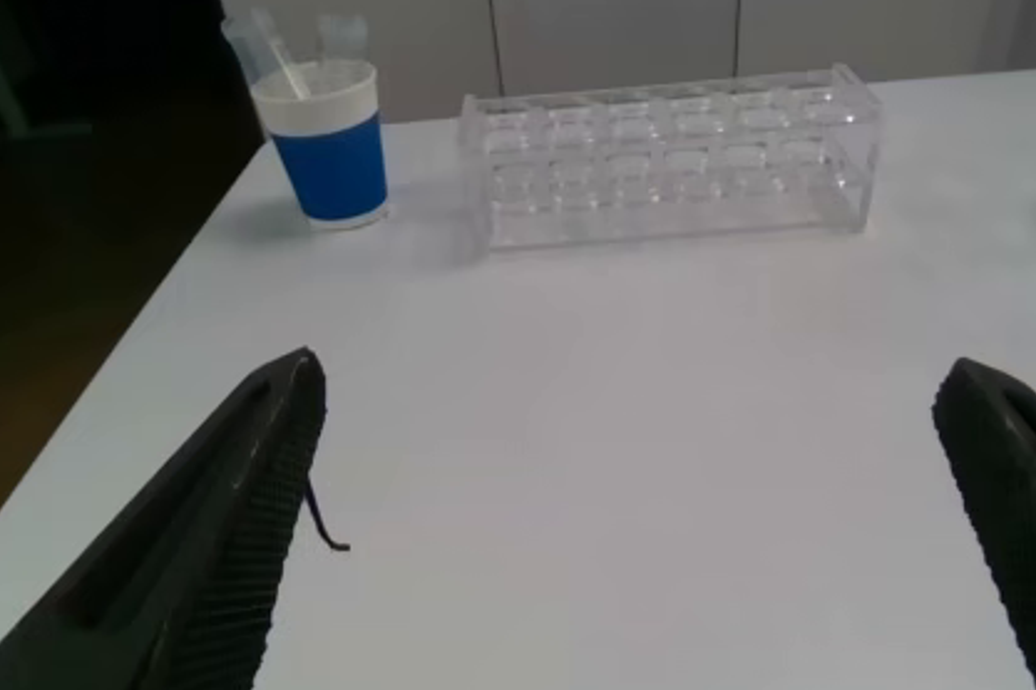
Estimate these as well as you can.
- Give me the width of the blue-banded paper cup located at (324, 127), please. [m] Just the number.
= 0.063
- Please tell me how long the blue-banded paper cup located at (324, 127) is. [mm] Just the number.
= 108
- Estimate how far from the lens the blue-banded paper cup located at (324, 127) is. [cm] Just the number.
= 49.0
